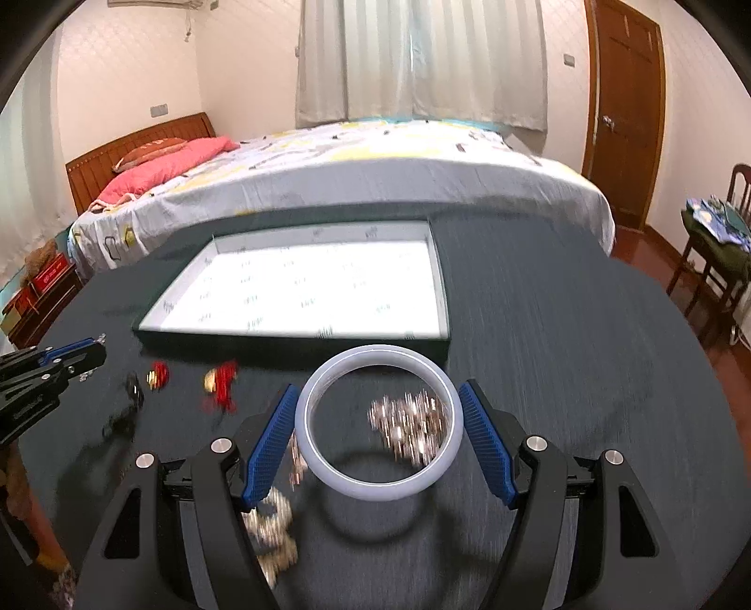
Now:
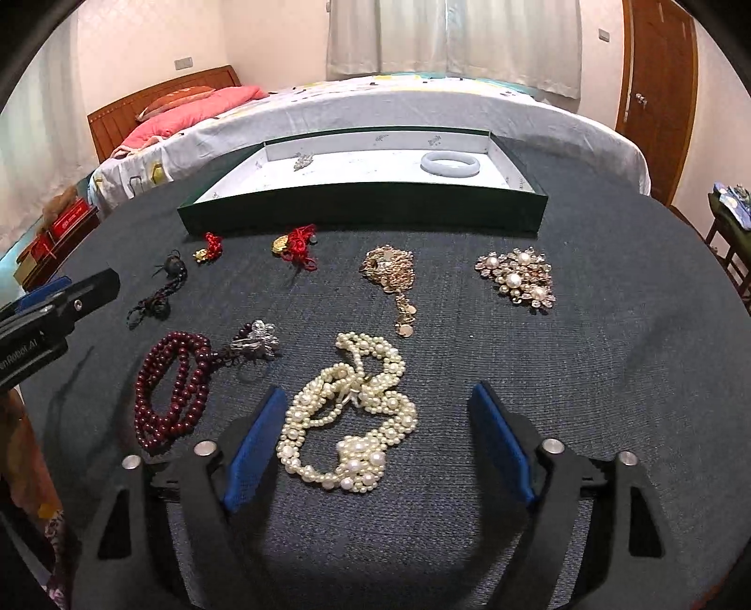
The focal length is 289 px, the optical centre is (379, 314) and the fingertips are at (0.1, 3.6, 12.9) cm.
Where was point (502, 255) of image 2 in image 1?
[392, 403]
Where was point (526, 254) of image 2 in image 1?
[415, 403]
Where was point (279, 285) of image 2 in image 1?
[208, 425]
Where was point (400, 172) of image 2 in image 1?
[326, 282]
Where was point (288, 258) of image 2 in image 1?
[215, 397]
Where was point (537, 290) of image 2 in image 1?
[419, 444]
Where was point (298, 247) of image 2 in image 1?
[222, 388]
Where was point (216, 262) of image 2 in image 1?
[163, 390]
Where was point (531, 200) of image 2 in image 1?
[433, 345]
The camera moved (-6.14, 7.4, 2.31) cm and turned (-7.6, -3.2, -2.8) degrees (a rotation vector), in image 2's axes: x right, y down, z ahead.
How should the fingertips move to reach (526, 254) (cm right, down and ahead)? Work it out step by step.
In image 1: (415, 403)
Lens distortion: too large to triangulate
Depth ≈ 16.1 cm
Right of the camera ≈ 9.2 cm
Down from the camera ≈ -3.8 cm
Offset = (right, down, depth) - fingertips = (9.2, -3.8, 16.1) - (0.1, 3.6, 12.9) = (9.1, -7.4, 3.2) cm
Would the fingertips close on that exact spot? no
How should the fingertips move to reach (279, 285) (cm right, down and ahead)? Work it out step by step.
In image 1: (208, 425)
Lens distortion: too large to triangulate
Depth ≈ 17.8 cm
Right of the camera ≈ -6.4 cm
Down from the camera ≈ -1.9 cm
Offset = (right, down, depth) - fingertips = (-6.4, -1.9, 17.8) - (0.1, 3.6, 12.9) = (-6.5, -5.5, 4.9) cm
Would the fingertips close on that exact spot? no
